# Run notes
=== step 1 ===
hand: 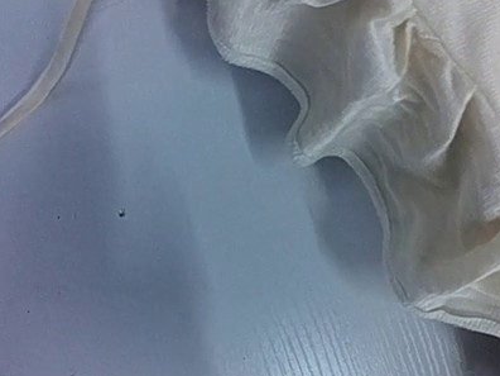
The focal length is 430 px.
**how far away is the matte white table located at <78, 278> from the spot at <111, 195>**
4.7 cm.

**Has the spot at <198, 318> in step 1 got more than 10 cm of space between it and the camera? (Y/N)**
Y.

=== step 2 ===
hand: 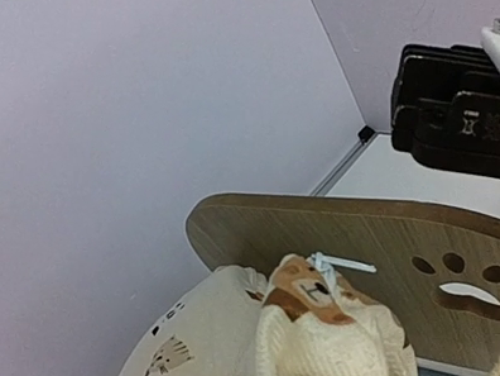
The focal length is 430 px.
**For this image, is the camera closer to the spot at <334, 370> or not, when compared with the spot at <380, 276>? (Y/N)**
Y.

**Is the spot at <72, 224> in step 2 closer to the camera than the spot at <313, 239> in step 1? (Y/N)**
N.

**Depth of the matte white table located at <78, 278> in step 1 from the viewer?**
21.0 cm.

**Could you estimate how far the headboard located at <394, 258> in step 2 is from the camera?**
24.8 cm.

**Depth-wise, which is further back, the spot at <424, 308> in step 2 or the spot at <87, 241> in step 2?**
The spot at <87, 241> in step 2.

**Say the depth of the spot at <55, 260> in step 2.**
52.0 cm.

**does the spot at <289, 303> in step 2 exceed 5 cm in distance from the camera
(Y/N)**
Y.

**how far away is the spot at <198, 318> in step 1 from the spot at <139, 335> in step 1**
3.2 cm.

